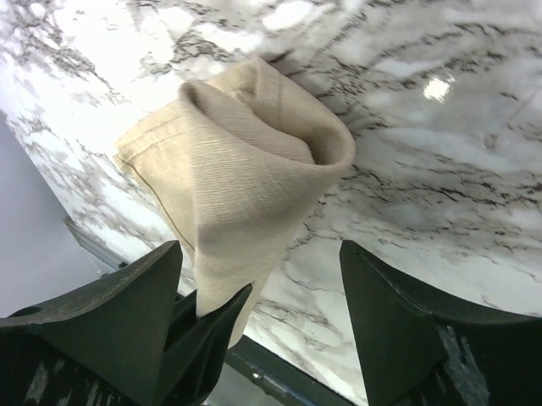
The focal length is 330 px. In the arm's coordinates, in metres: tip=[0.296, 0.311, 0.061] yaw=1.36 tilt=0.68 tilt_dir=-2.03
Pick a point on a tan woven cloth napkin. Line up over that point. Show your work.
Tan woven cloth napkin: pixel (235, 160)
Where the gripper would land: (271, 237)
Error right in the picture ≈ -0.008 m
Error up in the picture ≈ 0.045 m
Picture right, in the arm's axes = (cos(yaw), sin(yaw)) = (cos(1.36), sin(1.36)) = (0.209, 0.978)
Picture up, in the arm's axes = (-sin(yaw), cos(yaw)) = (-0.978, 0.209)
Move = error right · picture right + error up · picture up = -0.008 · (0.209, 0.978) + 0.045 · (-0.978, 0.209) = (-0.046, 0.002) m
Target = tip + move = (0.296, 0.311) + (-0.046, 0.002) = (0.250, 0.313) m
Distance to move = √((-0.046)² + 0.002²) = 0.046 m
Lined up to begin with (within 0.02 m)? 0.046 ≥ 0.02, so no
